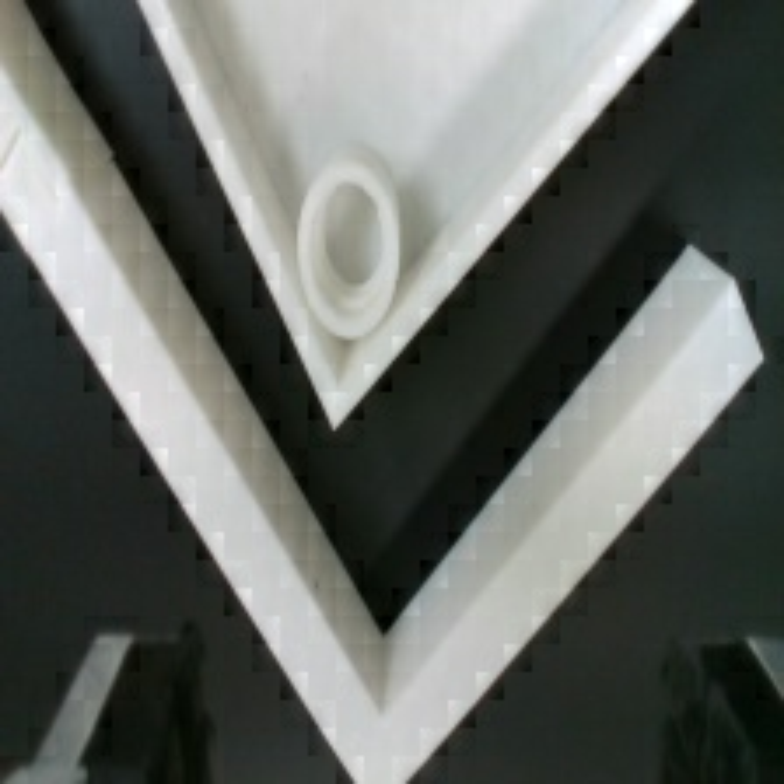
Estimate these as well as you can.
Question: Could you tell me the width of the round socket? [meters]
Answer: roughly 0.032 m

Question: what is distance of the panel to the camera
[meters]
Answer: It's about 0.191 m away.

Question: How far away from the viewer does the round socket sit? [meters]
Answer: Roughly 0.201 m.

